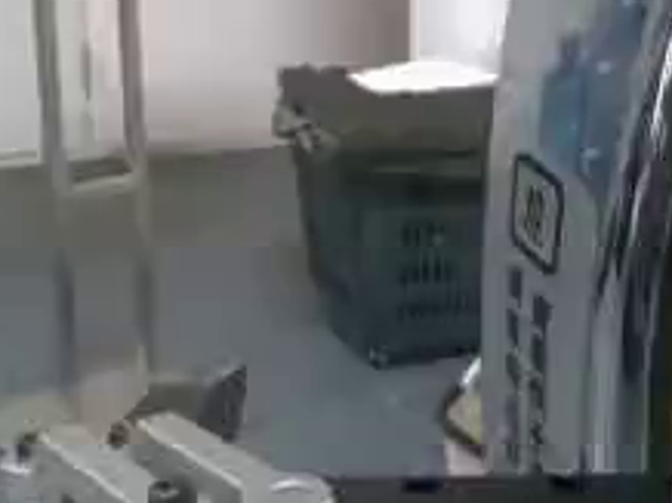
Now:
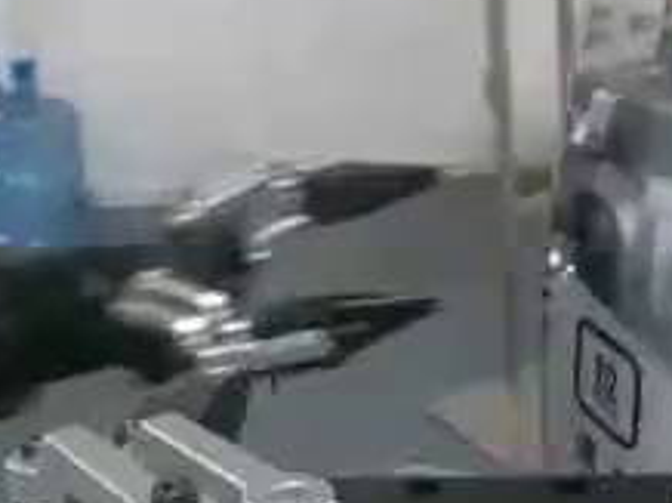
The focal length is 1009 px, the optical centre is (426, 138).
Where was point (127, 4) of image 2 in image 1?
out of view
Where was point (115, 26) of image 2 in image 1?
out of view
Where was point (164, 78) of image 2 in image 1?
out of view
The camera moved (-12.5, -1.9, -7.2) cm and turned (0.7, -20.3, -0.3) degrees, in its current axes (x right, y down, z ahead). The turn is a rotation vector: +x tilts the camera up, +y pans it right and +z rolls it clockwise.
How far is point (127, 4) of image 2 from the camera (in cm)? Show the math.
Same point in image 1: out of view, so can't triangulate
Depth by eye: about 331.5 cm
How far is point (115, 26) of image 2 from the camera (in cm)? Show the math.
Same point in image 1: out of view, so can't triangulate
Depth by eye: about 331.6 cm
